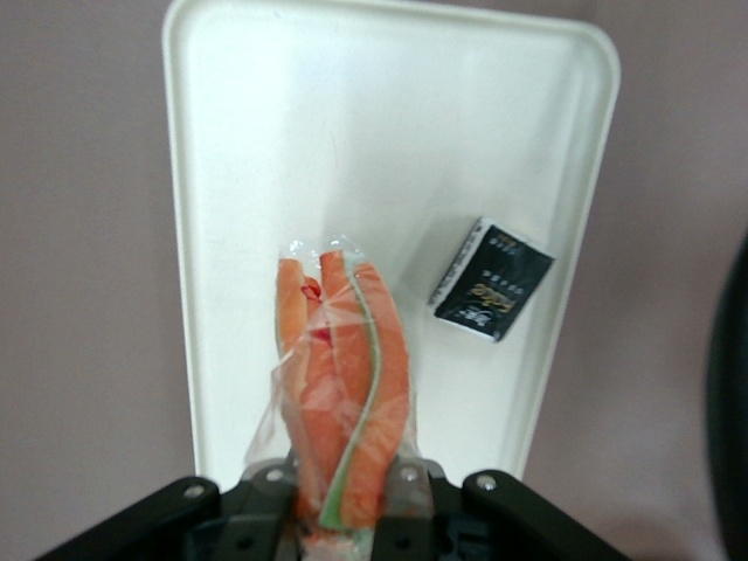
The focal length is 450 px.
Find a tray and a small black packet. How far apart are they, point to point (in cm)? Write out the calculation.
Tray: at (380, 123), depth ≈ 27.7 cm
Small black packet: at (497, 271), depth ≈ 28.9 cm
Gap in the image plane ≈ 11.8 cm
Depth gap = 28.9 - 27.7 = 1.2 cm
Distance = sqrt(gap in the image plane^2 + depth gap^2) = sqrt(11.8^2 + 1.2^2) = 11.9 cm
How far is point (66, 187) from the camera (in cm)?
27.0
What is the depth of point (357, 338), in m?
0.14
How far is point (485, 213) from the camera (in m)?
0.30
